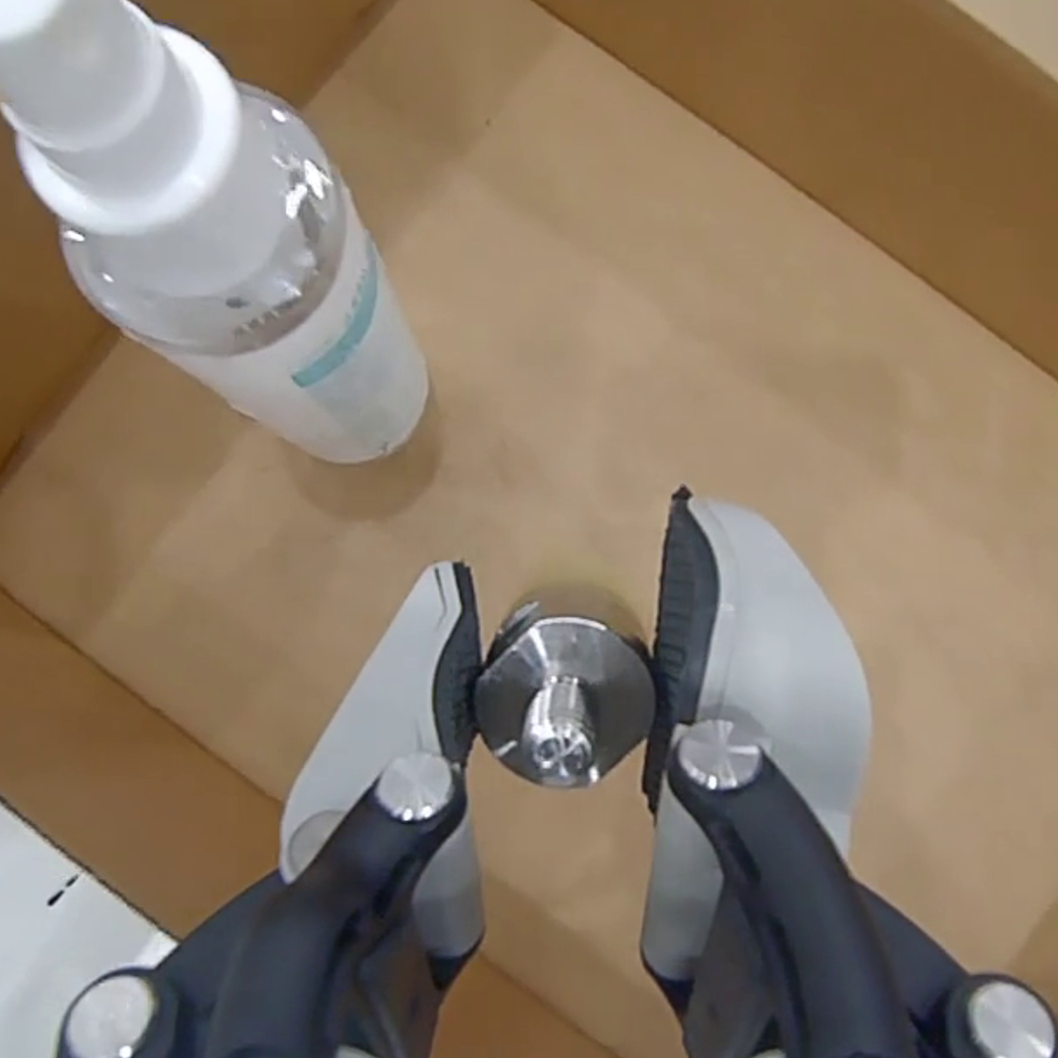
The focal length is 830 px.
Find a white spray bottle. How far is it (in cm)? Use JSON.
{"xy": [214, 229], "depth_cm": 9.8}
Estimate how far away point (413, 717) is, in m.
0.10
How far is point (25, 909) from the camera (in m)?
0.20
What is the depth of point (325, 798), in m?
0.09
